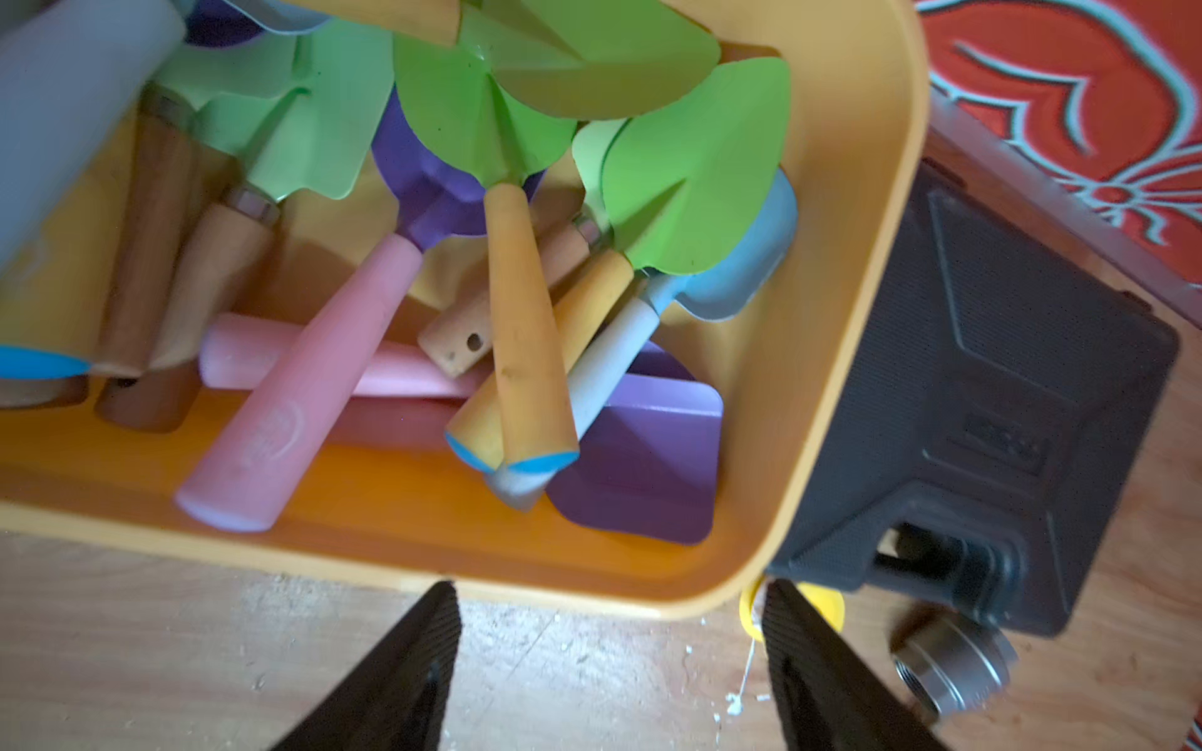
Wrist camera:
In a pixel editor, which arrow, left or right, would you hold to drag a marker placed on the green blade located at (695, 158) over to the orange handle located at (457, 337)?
left
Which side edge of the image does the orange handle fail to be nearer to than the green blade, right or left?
right
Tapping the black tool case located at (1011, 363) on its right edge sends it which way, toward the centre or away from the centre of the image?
toward the centre
